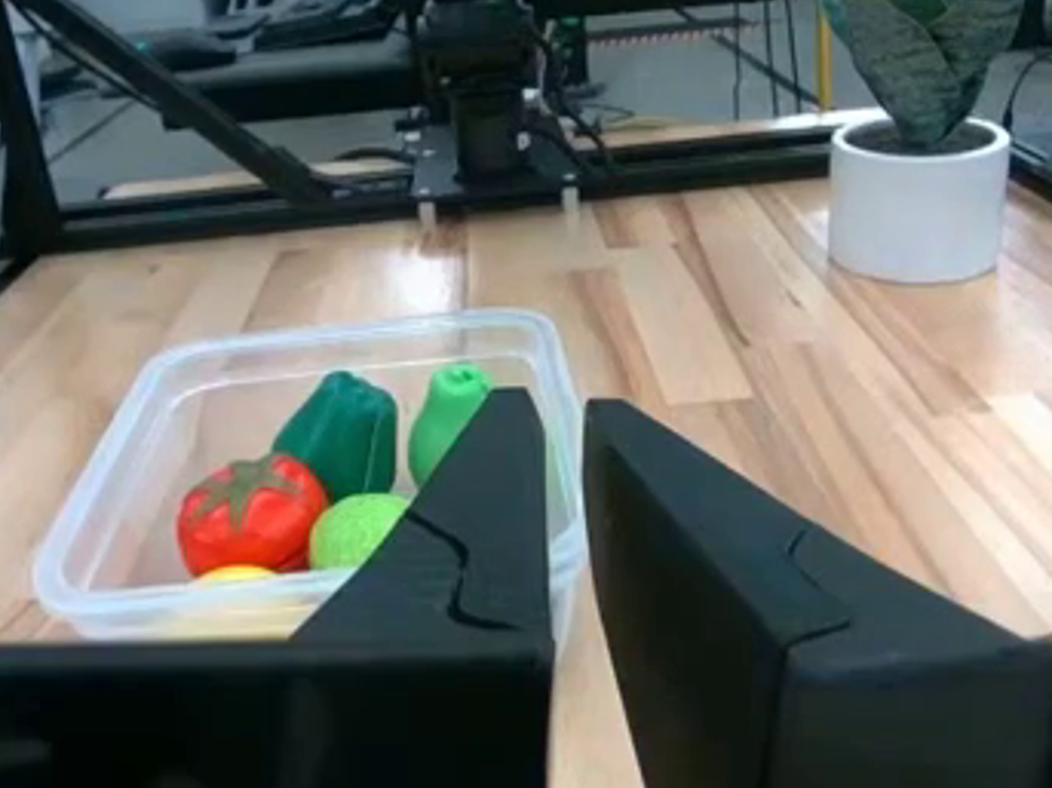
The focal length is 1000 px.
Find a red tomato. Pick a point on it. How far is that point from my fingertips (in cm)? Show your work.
Where the fingertips would meet: pixel (545, 441), depth ≈ 10.9 cm
Red tomato: pixel (249, 510), depth ≈ 34.4 cm
Forward = object depth - fingertip depth = 34.4 - 10.9 = 23.5 cm
Right of the fingertips ≈ -7.9 cm
Down from the fingertips ≈ 6.4 cm
Straight-line distance = sqrt(forward^2 + right^2 + down^2) = sqrt(23.5^2 + (-7.9)^2 + 6.4^2) = 25.6 cm
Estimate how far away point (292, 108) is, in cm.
109.6
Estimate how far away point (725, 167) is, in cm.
75.6
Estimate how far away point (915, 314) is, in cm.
52.8
